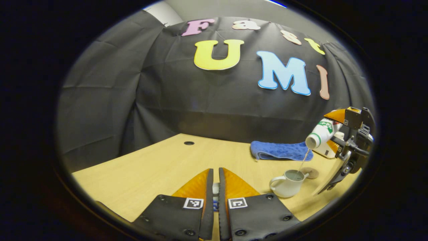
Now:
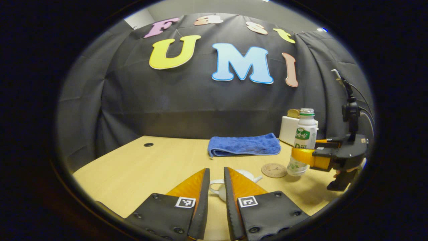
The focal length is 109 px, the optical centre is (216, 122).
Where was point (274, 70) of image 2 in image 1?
[310, 82]
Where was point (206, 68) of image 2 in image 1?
[251, 74]
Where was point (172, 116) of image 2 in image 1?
[215, 118]
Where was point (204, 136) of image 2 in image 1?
[244, 139]
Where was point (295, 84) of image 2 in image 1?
[327, 97]
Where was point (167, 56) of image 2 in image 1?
[213, 57]
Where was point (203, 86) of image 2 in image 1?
[249, 92]
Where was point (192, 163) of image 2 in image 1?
[239, 164]
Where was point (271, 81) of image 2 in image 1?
[309, 93]
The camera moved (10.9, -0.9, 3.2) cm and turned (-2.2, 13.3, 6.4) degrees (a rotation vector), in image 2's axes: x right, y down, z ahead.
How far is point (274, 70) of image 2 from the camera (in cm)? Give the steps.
Match in image 1: (310, 82)
Lens distortion: too large to triangulate
Depth ~ 59.4 cm
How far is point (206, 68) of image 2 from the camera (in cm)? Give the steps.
Match in image 1: (251, 74)
Lens distortion: too large to triangulate
Depth ~ 59.1 cm
